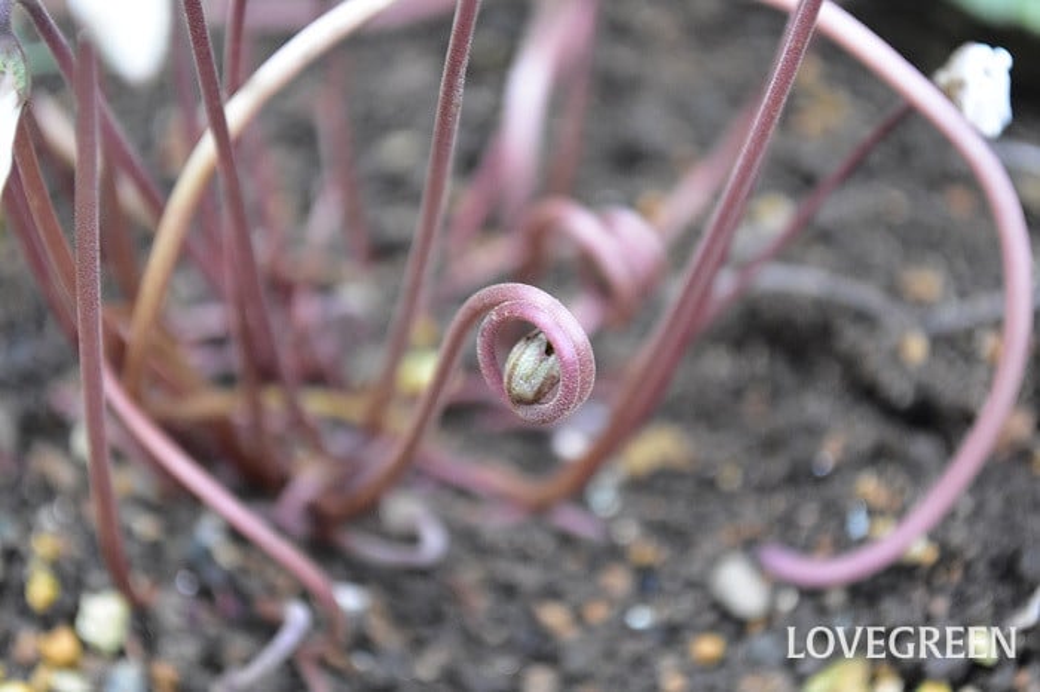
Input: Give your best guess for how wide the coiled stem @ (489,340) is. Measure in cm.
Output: Around 0.8 cm.
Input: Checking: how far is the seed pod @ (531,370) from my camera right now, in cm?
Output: Around 12.7 cm.
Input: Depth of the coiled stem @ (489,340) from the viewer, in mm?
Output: Around 129 mm.
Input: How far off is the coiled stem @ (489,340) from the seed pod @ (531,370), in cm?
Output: Around 0.4 cm.
